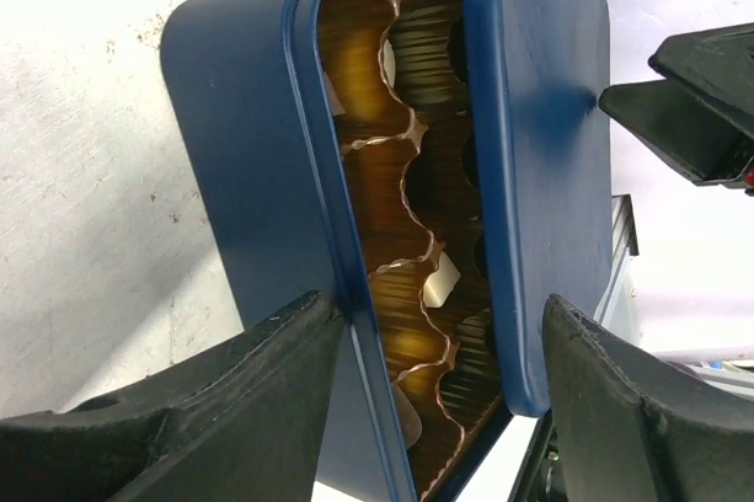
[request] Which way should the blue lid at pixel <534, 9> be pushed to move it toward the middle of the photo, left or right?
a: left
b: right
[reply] a: left
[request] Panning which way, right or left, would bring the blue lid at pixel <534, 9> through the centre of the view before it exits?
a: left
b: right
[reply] b: right
